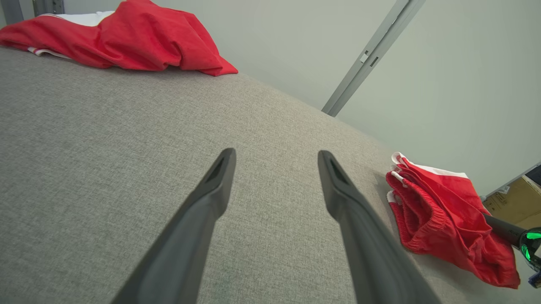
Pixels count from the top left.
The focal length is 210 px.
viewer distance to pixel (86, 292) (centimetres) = 11.6
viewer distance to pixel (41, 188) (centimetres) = 13.7
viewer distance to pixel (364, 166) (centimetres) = 34.2
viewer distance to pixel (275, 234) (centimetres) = 18.9
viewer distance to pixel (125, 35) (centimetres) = 23.1
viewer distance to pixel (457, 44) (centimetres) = 59.7
